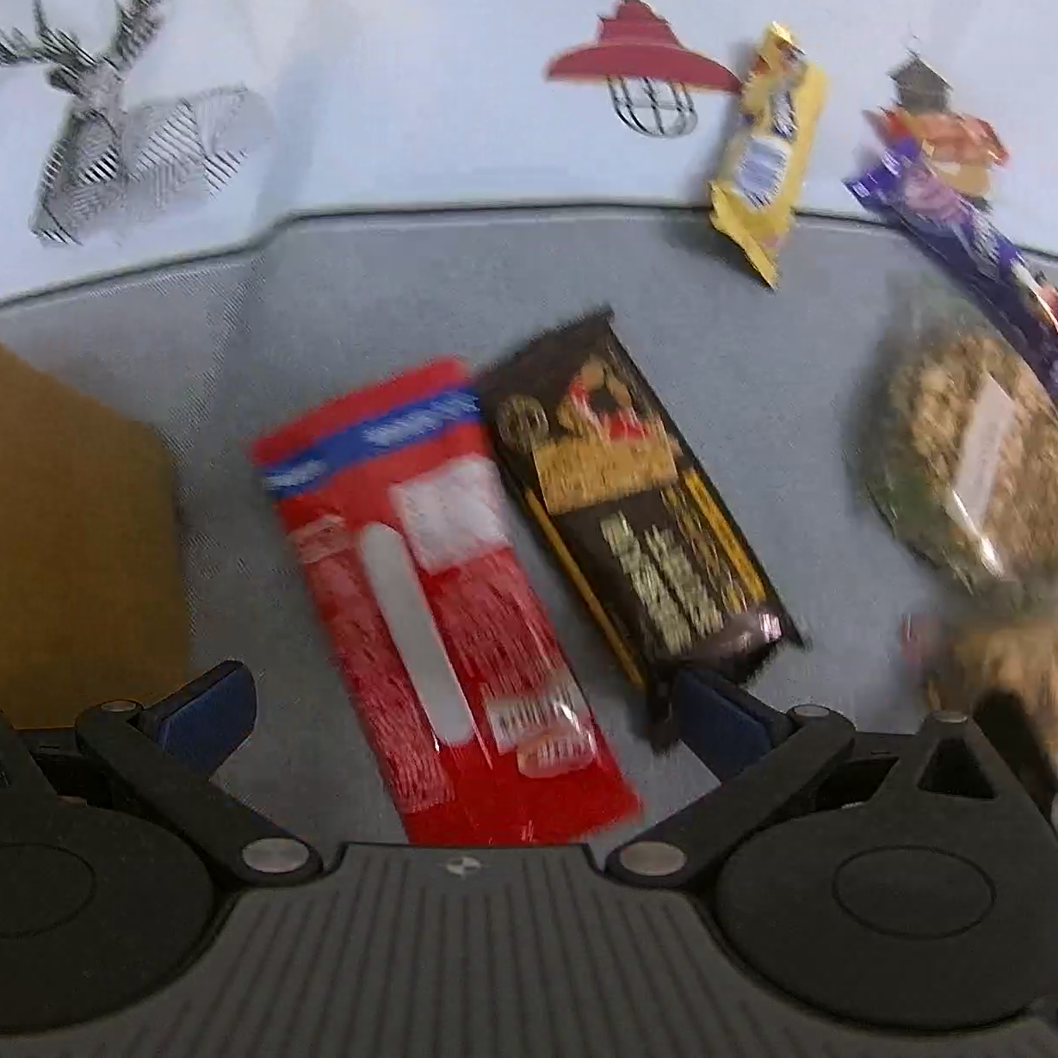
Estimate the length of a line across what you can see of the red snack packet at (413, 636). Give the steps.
True size ≈ 5.8 cm
Endpoints: (340, 666), (533, 588)
Apparent size = √((533 − 340)² + (666 − 588)²) = 208 px
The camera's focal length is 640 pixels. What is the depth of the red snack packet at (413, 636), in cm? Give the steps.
Distance from the camera = focal length × true size ÷ apparent size = 640 × 5.8 ÷ 208 = 17.8 cm
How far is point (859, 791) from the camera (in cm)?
7.7
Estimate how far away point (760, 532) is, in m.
0.174
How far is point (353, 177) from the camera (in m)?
0.199
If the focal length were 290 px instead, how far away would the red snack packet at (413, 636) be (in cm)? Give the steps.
Distance from the camera = focal length × true size ÷ apparent size = 290 × 5.8 ÷ 208 = 8.1 cm
